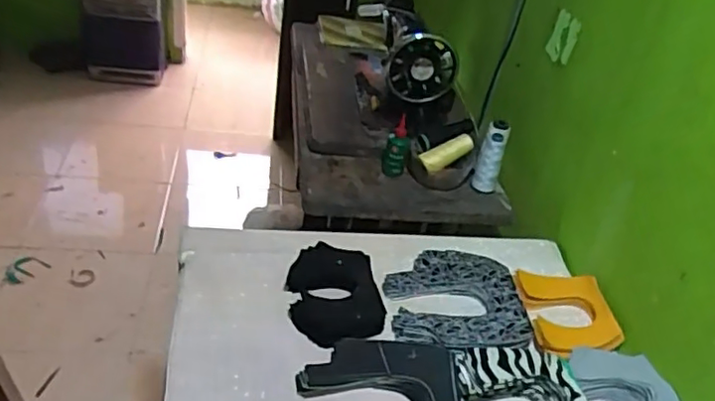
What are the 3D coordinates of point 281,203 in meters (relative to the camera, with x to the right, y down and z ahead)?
(-0.251, 0.011, 2.053)

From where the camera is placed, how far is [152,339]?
165.3cm

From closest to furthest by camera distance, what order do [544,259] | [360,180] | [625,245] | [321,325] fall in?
[321,325] < [625,245] < [544,259] < [360,180]

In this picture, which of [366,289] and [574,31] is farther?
[574,31]

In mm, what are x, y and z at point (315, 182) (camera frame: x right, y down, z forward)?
(-77, -34, 1139)

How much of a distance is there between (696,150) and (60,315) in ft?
5.058

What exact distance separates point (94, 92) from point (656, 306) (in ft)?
7.732

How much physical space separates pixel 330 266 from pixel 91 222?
1349 millimetres

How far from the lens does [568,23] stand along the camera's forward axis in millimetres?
1055

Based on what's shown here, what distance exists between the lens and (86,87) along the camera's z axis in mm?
2539

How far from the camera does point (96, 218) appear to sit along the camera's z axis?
1.983 m

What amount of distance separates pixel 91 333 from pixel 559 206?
1239mm

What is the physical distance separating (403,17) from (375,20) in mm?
409

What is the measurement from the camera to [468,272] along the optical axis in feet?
3.030

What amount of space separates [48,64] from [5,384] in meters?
1.767

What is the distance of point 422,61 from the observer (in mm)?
1164

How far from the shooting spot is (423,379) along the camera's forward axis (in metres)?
0.751

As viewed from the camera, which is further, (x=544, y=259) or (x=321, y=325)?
(x=544, y=259)

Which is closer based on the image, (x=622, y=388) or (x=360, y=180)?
(x=622, y=388)

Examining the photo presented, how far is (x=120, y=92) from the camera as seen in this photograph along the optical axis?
249.6 cm

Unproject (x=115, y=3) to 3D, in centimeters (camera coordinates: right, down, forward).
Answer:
(-96.6, -78.7, 248.5)

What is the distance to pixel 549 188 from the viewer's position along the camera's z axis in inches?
45.11

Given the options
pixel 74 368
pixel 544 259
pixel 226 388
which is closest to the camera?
pixel 226 388
